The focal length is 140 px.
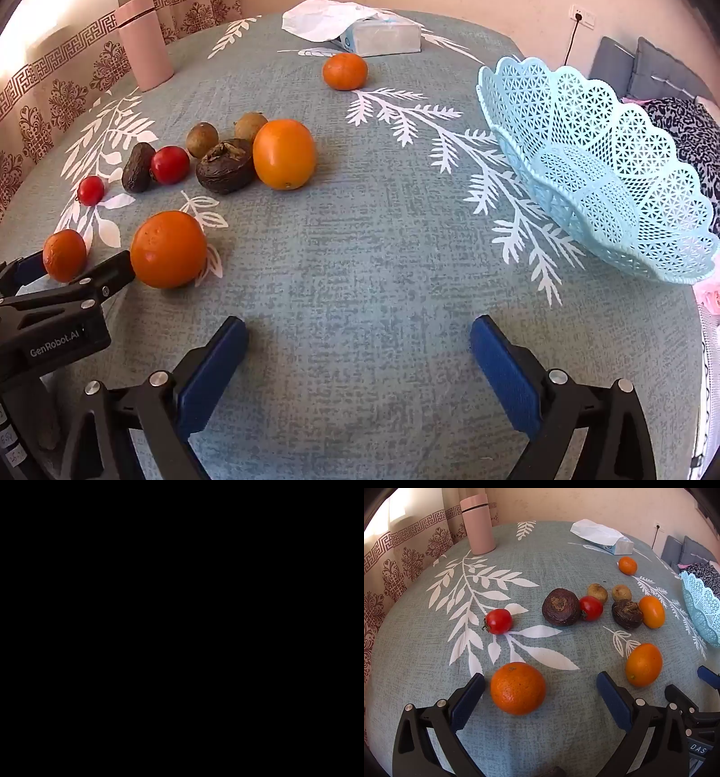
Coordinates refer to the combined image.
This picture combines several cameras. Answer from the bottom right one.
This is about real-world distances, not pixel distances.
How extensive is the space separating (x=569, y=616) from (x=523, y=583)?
3.76 inches

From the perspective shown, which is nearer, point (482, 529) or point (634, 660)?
point (634, 660)

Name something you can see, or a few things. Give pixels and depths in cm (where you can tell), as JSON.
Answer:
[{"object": "worktop", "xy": [420, 665]}, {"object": "small tangerine", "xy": [627, 565], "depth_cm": 19.2}, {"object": "pink flask", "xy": [478, 525], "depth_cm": 21.0}, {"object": "oval orange fruit", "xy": [652, 612], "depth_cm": 12.2}, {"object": "lone tomato", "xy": [498, 621], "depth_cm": 12.4}, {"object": "tissue box", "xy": [602, 538], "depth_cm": 23.6}]

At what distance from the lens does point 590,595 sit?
0.151 meters

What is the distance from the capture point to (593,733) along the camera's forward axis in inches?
3.15

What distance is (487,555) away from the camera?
0.253m

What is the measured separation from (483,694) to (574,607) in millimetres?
114

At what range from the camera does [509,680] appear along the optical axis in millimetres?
79

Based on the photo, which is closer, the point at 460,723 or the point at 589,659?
the point at 460,723

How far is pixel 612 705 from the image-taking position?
75mm

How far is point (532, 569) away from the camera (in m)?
0.205

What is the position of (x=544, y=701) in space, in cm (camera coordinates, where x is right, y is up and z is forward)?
(0.3, -5.3, 9.9)

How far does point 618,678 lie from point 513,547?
32.2 centimetres

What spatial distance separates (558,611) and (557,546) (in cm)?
22.4

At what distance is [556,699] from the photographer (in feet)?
0.328

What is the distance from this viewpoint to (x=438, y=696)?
0.095 metres

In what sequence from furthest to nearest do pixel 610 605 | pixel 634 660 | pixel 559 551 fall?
pixel 559 551
pixel 610 605
pixel 634 660

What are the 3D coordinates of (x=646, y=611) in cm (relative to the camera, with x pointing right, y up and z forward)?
(12.9, 2.8, 12.9)
